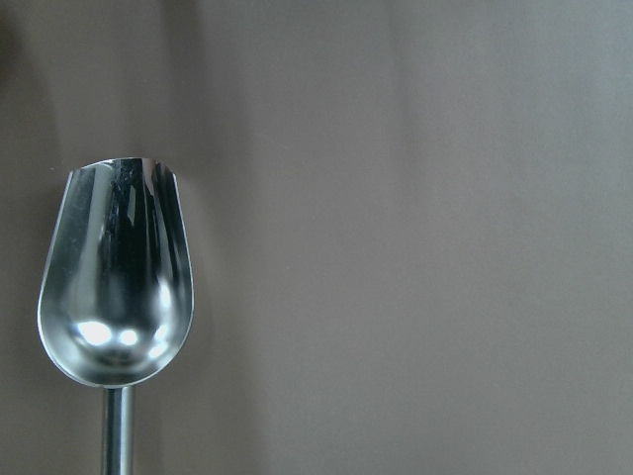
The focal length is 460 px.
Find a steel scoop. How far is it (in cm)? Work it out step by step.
Pixel: (114, 287)
Endpoints: (39, 300), (189, 329)
Apparent span = √((189 − 39)² + (329 − 300)²) = 153 px
True span ≈ 9.7 cm
Distance = focal length × true span / apparent span = 460 × 9.7 / 153 = 29.2 cm
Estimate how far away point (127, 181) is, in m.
0.309
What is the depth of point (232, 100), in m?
0.324
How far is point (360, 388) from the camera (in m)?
0.342
